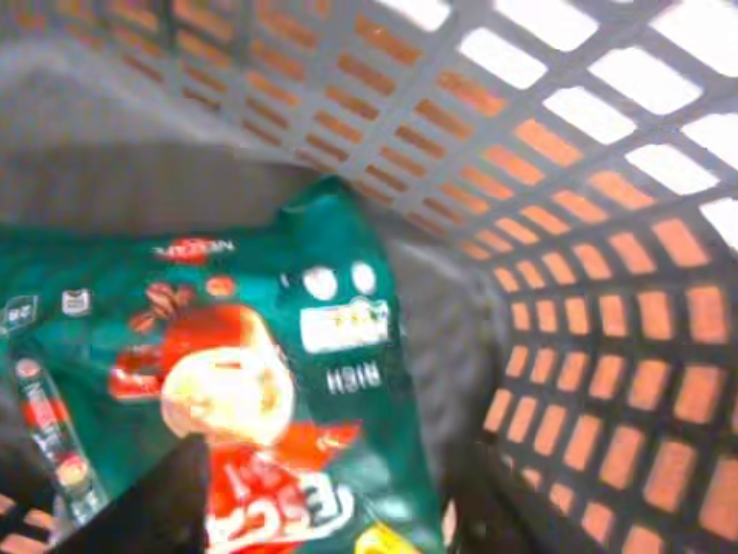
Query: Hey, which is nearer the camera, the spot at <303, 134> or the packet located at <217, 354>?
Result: the packet located at <217, 354>
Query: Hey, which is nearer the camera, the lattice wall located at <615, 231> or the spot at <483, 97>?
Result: the spot at <483, 97>
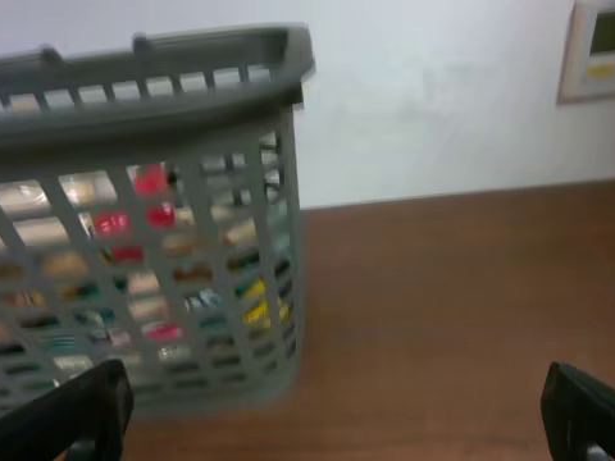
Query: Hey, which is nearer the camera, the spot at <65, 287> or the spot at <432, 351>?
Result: the spot at <65, 287>
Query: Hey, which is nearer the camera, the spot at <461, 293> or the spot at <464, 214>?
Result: the spot at <461, 293>
